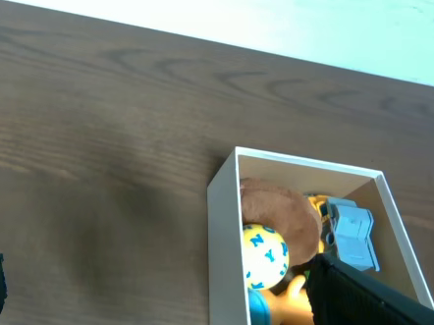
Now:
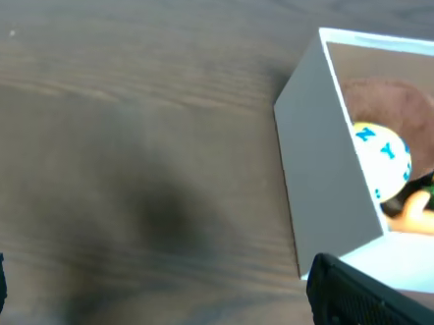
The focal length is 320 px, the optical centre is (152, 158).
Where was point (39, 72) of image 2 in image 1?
[13, 149]
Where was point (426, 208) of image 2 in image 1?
[302, 289]
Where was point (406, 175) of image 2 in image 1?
[282, 272]
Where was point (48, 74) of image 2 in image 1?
[21, 151]
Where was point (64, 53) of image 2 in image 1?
[35, 130]
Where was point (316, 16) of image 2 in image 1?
[255, 98]
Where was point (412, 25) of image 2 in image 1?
[331, 108]
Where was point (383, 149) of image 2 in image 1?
[266, 254]
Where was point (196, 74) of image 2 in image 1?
[147, 154]
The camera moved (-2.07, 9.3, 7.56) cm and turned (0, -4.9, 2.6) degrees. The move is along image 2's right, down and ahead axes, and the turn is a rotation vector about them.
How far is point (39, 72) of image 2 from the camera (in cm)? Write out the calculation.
In image 1: (13, 149)
Lens distortion: small
Without the rotation = (13, 149) rotated by (0, 4.9, -2.6) degrees = (44, 155)
Disparity in y = 155 - 72 = 83 px
Pixels from centre = 155 - 158 = -3 px
Depth = (focal length × move down - pixels from centre × move ahead) / disparity = (320 × 9.3 - (-3) × 7.56) / 83 = (2976 - (-22.68)) / 83 = 2998.68 / 83 = 36.1 cm
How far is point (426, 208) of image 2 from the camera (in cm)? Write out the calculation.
In image 1: (302, 289)
Lens distortion: small
Without the rotation = (302, 289) rotated by (0, 4.9, -2.6) degrees = (343, 287)
Disparity in x = 343 - 426 = -83 px
Pixels from centre = 343 - 152 = 191 px
Depth = (focal length × move right - pixels from centre × move ahead) / disparity = (320 × (-2.07) - 191 × 7.56) / (-83) = (-662.4 - 1443.96) / (-83) = -2106.36 / (-83) = 25.4 cm
